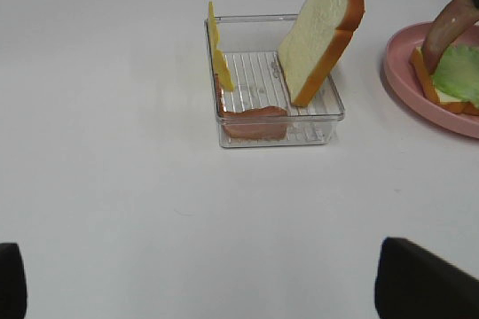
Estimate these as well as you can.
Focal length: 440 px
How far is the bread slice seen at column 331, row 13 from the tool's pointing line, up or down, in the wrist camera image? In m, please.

0.048 meters up in the tool frame.

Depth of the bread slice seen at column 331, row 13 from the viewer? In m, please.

That's 0.464 meters.

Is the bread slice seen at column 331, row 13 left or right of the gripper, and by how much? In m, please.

Close to 0.143 meters right.

